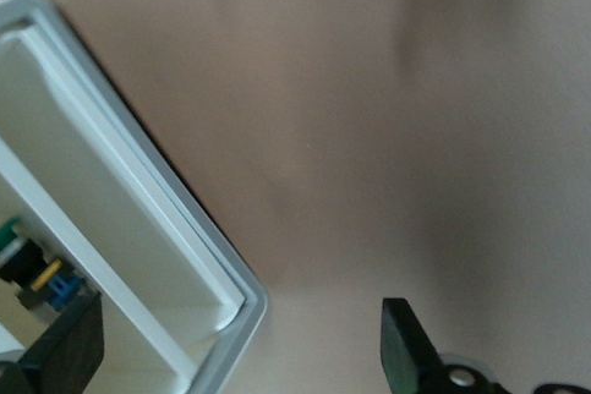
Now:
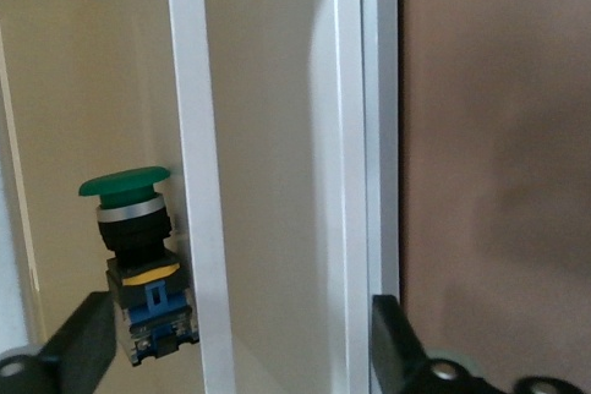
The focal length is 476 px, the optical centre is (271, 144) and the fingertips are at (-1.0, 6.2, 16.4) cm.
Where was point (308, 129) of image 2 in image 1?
[82, 140]
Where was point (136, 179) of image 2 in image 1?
out of view
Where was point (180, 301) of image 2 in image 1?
[75, 279]
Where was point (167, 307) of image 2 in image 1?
[69, 287]
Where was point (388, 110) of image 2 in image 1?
[116, 105]
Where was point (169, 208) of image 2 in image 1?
[32, 237]
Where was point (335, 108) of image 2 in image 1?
[85, 118]
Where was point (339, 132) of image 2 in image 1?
[97, 129]
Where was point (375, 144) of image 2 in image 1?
[122, 127]
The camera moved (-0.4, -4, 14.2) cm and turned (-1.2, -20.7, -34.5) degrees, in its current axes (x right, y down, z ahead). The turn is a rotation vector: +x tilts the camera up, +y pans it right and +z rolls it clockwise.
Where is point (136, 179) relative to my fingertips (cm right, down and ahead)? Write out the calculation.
In image 1: out of view, so can't triangulate
Depth by eye: about 20.2 cm
Right of the camera = (x - centre x) * depth / focal length = (136 - 271) * 20.2 / 476 = -5.7 cm
Down from the camera = (y - centre y) * depth / focal length = (179 - 144) * 20.2 / 476 = 1.5 cm
From the fingertips = (right, down, depth) - fingertips = (-5.7, 1.5, 20.2) - (-1.0, 6.2, 16.4) = (-4.7, -4.7, 3.8) cm
Between the fingers? no
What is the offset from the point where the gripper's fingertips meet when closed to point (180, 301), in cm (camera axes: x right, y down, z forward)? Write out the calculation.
In image 1: (75, 279)
Lens distortion: small
With the camera's turn undone = (75, 279) rotated by (1.2, 20.7, 34.5) degrees = (214, 183)
Shift in y = 183 - 301 = -118 px
Pixels from centre = 183 - 144 = 39 px
Depth = (focal length * move down - pixels from centre * move ahead) / shift = (476 * (-4) - 39 * 14.2) / (-118) = (-1904 - 553.8) / (-118) = -2457.8 / (-118) = 20.8 cm
Right of the camera = (x - centre x) * depth / focal length = (180 - 271) * 20.8 / 476 = -4.0 cm
Down from the camera = (y - centre y) * depth / focal length = (301 - 144) * 20.8 / 476 = 6.9 cm
From the fingertips = (right, down, depth) - fingertips = (-4.0, 6.9, 20.8) - (-1.0, 6.2, 16.4) = (-3.0, 0.7, 4.4) cm
Between the fingers? no
